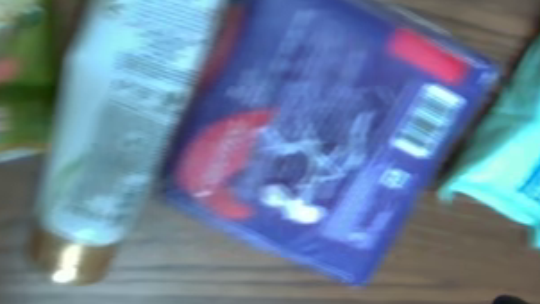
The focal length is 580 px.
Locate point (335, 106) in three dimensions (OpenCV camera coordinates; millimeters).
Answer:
(28, -21, 273)

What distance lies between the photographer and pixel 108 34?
0.880 ft

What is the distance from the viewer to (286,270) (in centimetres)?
36.4

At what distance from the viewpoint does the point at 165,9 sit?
0.267 metres

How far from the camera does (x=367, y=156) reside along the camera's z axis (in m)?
0.283

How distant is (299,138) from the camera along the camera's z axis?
0.276 metres

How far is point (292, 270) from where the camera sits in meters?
0.364

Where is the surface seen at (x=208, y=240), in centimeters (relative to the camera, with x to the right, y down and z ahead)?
(-3.8, 5.3, 34.9)

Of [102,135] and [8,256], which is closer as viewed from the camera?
[102,135]

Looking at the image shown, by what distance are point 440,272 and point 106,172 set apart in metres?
0.216

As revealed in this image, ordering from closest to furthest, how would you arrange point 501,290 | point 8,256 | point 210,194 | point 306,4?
1. point 306,4
2. point 210,194
3. point 8,256
4. point 501,290

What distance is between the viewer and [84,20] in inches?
10.70

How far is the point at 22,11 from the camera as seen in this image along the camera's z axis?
0.248 m

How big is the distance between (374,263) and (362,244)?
0.047 ft

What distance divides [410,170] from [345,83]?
5.4cm

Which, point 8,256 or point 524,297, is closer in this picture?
point 8,256

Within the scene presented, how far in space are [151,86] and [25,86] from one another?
0.196 ft

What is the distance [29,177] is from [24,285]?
0.071m

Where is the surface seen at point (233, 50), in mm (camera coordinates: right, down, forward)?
(-17, -46, 262)

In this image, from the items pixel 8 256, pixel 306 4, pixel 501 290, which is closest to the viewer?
pixel 306 4

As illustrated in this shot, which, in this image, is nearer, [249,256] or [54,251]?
[54,251]

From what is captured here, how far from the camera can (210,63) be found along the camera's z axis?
0.896 feet

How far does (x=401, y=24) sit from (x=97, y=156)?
0.156 meters
